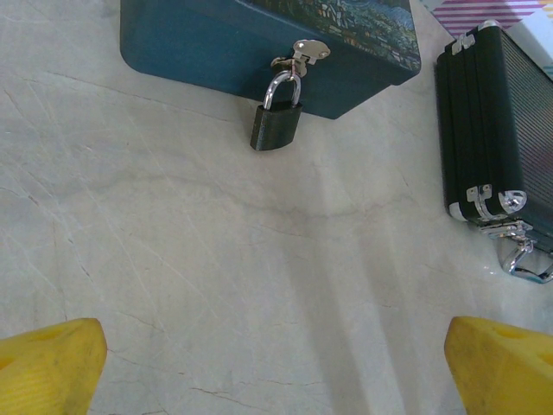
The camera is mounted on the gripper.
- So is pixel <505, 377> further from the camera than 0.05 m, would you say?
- Yes
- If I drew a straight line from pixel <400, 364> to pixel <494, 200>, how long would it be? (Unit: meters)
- Around 0.162 m
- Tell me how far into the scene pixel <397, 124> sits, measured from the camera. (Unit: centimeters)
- Around 32.1 cm
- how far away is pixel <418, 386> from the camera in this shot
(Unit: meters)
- Around 0.259 m
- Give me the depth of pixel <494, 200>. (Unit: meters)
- Around 0.292 m
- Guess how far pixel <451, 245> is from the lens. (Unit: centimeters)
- Around 32.7 cm
